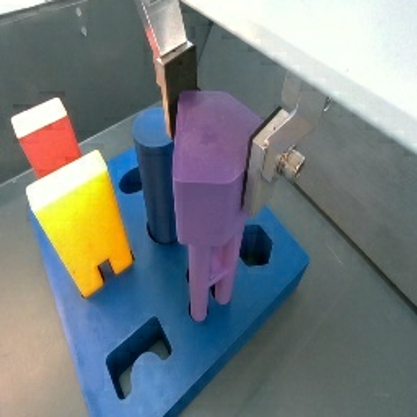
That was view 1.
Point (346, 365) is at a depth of 26.6 cm.
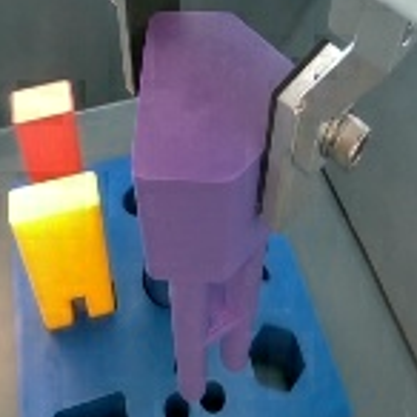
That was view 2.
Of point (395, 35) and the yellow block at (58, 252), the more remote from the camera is the yellow block at (58, 252).
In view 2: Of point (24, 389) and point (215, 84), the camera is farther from point (24, 389).
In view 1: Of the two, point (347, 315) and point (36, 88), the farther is point (36, 88).
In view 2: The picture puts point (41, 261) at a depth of 28.5 cm.
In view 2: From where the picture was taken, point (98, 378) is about 31.9 cm away.
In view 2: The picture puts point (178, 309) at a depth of 15.9 cm.
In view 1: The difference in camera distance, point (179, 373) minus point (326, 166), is -14.3 cm.
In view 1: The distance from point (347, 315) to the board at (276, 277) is 10.7 cm.
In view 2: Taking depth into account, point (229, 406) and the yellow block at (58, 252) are 14.4 cm apart.
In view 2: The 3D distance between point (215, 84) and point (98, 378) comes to 24.1 cm.
